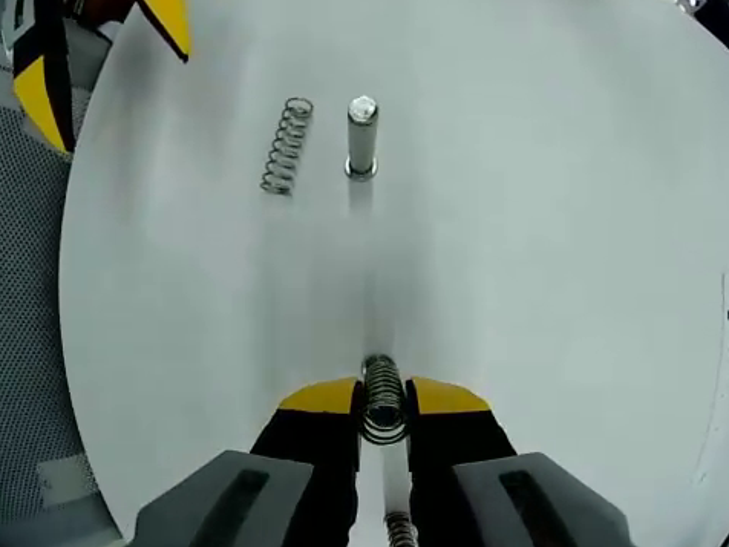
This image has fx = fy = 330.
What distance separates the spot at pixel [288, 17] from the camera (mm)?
approx. 169 millimeters

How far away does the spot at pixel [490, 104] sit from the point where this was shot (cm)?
approx. 16.8 centimeters

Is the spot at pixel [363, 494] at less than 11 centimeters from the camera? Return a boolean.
false

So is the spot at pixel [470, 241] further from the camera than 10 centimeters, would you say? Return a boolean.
true

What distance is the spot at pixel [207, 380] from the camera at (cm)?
approx. 15.3 centimeters

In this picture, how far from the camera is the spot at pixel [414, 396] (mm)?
approx. 100 millimeters

